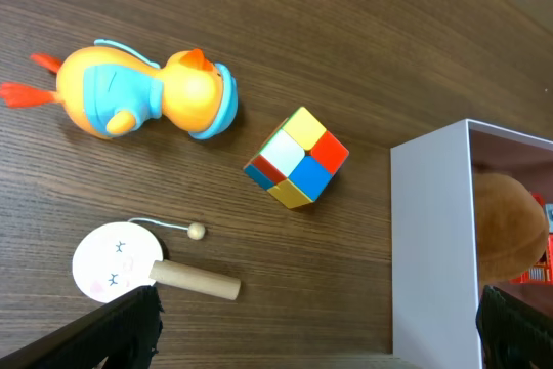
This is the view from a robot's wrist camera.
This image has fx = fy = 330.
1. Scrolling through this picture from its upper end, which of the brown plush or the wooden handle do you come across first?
The brown plush
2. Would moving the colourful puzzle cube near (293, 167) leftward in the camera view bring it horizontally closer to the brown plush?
No
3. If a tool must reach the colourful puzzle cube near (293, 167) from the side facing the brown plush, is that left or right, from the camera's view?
Right
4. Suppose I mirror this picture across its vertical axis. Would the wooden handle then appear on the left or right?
Right
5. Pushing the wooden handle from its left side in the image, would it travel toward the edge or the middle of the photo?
The middle
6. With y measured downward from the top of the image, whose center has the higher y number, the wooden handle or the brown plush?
The wooden handle
